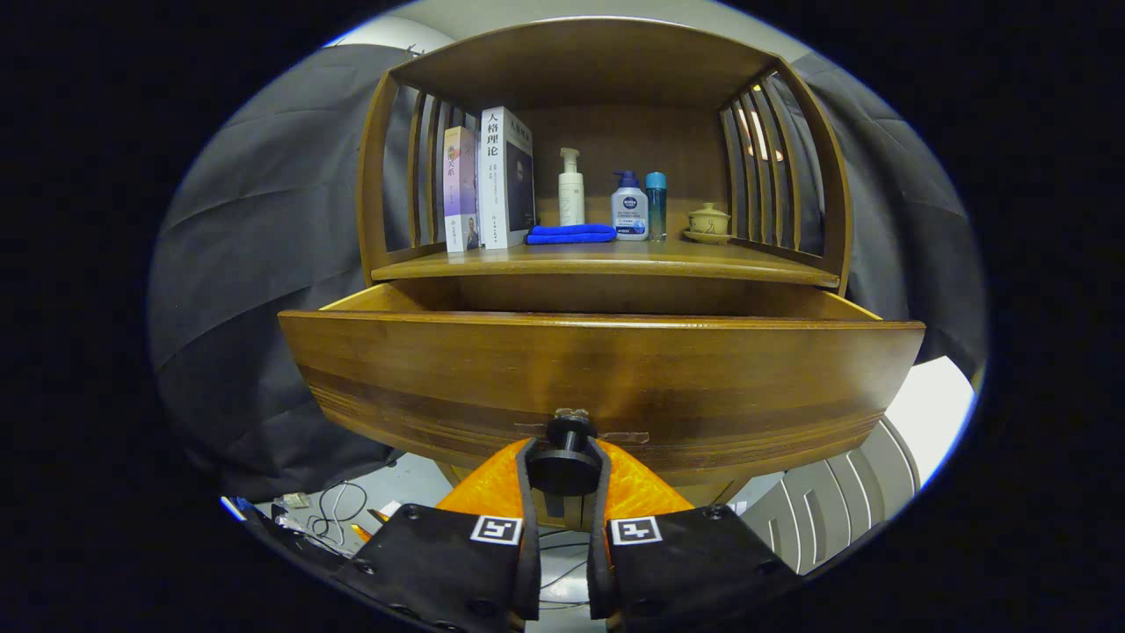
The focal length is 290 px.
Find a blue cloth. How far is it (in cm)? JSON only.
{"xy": [580, 234], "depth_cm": 40.7}
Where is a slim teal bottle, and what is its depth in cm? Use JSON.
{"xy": [654, 181], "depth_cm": 41.0}
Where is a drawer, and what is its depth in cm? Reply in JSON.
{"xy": [732, 374], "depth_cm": 13.2}
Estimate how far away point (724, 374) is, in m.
0.132
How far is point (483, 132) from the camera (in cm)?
31.5
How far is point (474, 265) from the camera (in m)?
0.268
